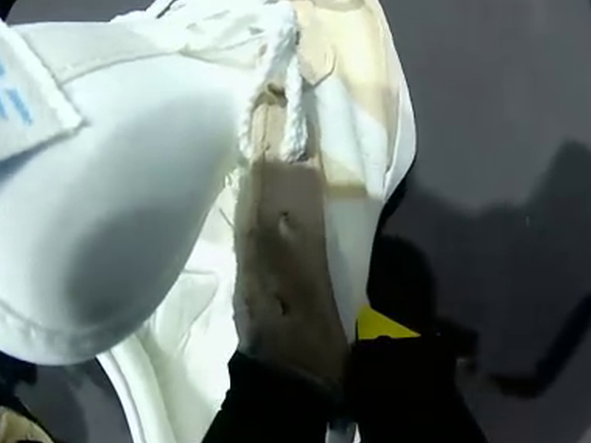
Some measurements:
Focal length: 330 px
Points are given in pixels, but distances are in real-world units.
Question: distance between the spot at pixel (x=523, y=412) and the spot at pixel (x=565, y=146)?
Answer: 20.7cm

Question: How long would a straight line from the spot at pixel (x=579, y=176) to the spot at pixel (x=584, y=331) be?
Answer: 12.1cm

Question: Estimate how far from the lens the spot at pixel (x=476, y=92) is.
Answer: 19.9cm

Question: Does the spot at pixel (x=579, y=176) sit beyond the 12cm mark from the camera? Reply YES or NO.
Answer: YES

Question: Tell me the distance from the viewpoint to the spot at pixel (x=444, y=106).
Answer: 20.4cm

